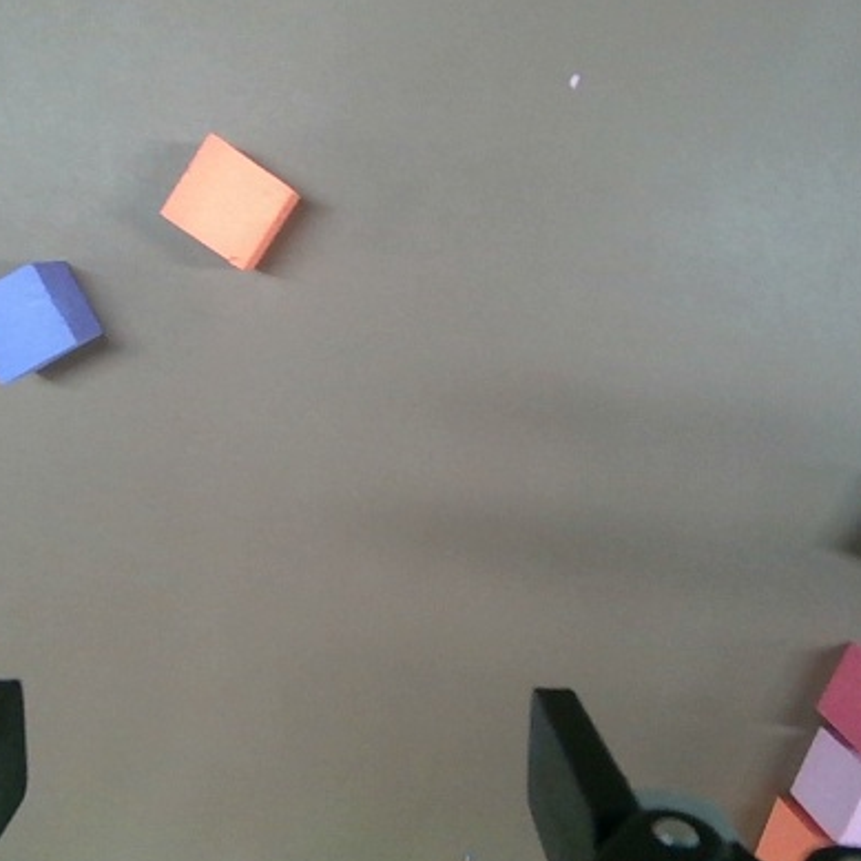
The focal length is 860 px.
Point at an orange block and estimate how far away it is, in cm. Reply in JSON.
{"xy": [791, 839], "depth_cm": 63.8}
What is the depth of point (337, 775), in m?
0.668
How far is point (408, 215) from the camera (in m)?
0.590
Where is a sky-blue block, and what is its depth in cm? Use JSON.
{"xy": [32, 315], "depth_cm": 55.2}
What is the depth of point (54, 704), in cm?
66.2
